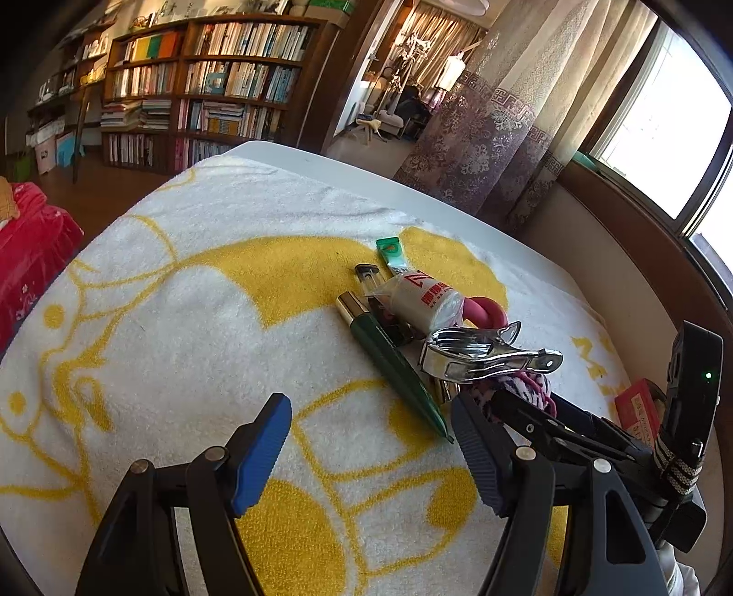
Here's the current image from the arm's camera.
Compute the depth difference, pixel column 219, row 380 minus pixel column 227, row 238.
-74 millimetres
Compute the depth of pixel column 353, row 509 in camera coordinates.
121 millimetres
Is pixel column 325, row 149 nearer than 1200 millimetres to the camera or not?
no
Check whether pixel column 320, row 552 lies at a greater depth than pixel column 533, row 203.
no
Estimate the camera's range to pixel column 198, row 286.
173 millimetres
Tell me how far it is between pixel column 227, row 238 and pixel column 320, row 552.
238 millimetres
